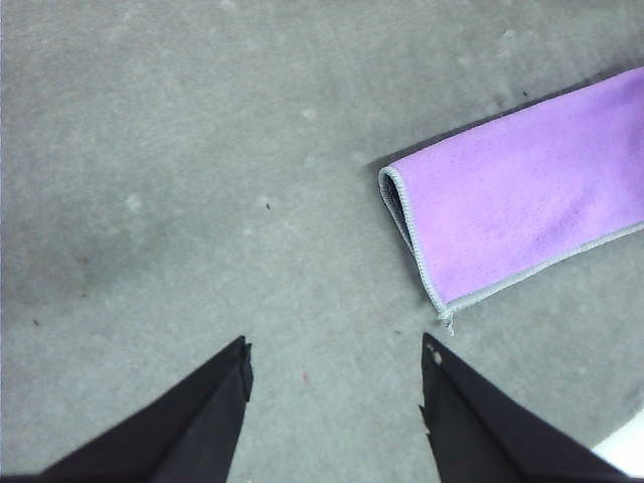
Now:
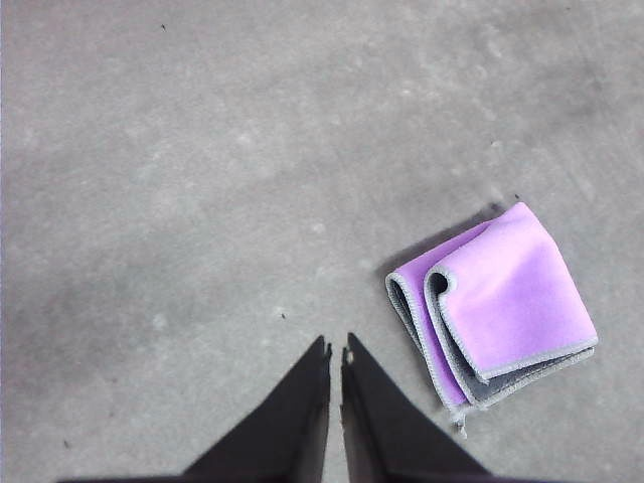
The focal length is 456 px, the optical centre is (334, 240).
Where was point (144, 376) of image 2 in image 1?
[118, 258]
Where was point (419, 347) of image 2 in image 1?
[409, 246]
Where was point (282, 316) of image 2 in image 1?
[266, 206]
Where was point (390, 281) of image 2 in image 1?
[384, 175]
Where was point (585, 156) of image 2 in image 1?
[601, 55]
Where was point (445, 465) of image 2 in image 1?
on the gripper
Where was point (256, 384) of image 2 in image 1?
[237, 273]
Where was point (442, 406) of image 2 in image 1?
[428, 303]
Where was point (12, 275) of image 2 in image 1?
out of view
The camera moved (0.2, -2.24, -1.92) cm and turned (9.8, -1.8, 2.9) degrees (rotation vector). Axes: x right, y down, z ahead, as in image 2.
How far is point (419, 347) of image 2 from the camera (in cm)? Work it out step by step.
In image 1: (409, 246)
Lens distortion: small
Without the rotation = (409, 246) rotated by (-9.8, 1.8, -2.9) degrees = (427, 321)
Parallax in y = 321 - 347 = -26 px
Pixels from centre = 321 - 240 = 81 px
Depth = (focal length · move down - pixels from centre · move ahead) / parallax = (456 · (-2.24) - 81 · (-1.92)) / (-26) = (-1021.44 - (-155.52)) / (-26) = -865.92 / (-26) = 33.3 cm
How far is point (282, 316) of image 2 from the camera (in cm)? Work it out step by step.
In image 1: (266, 206)
Lens distortion: small
Without the rotation = (266, 206) rotated by (-9.8, 1.8, -2.9) degrees = (281, 287)
Parallax in y = 287 - 316 = -29 px
Pixels from centre = 287 - 240 = 47 px
Depth = (focal length · move down - pixels from centre · move ahead) / parallax = (456 · (-2.24) - 47 · (-1.92)) / (-29) = (-1021.44 - (-90.24)) / (-29) = -931.2 / (-29) = 32.1 cm
